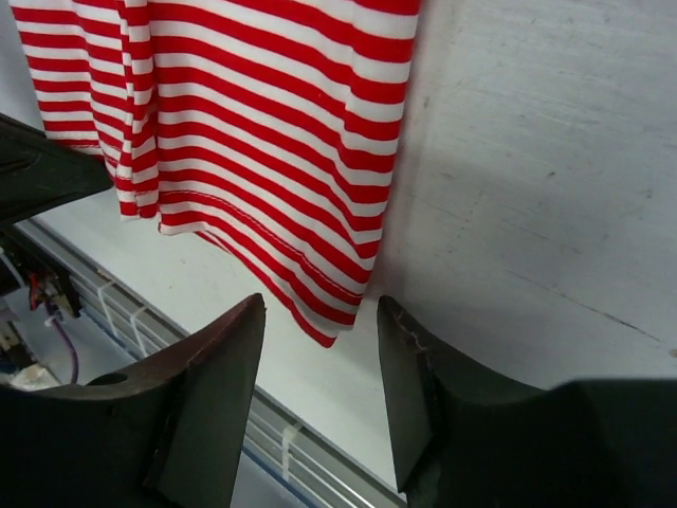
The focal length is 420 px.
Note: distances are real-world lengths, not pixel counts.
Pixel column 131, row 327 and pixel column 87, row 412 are 35 cm apart.
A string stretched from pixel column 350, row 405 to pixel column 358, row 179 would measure 13 cm.
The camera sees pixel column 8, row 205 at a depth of 20 cm.
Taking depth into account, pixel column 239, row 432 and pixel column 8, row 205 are 17 cm apart.
